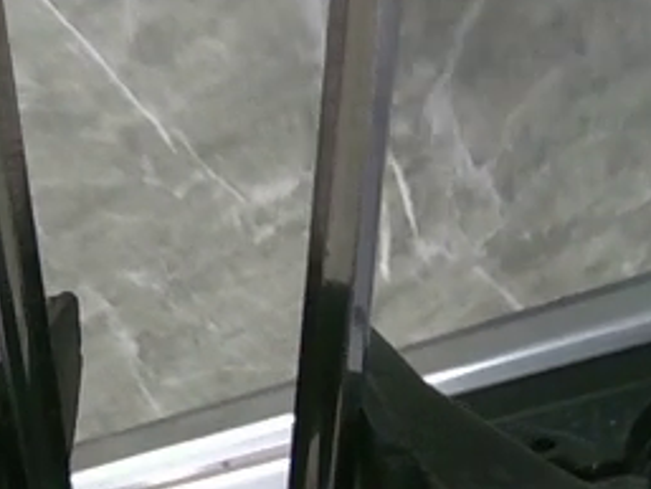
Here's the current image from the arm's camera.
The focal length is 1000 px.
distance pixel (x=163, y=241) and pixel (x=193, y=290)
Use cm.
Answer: roughly 1.7 centimeters
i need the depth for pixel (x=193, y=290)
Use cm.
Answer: roughly 22.9 centimeters
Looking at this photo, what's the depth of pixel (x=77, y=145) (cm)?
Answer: roughly 19.9 centimeters
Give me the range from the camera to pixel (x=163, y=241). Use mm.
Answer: roughly 218 millimeters
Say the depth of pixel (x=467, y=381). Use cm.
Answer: roughly 25.0 centimeters
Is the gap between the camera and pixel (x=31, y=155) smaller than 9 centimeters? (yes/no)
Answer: no
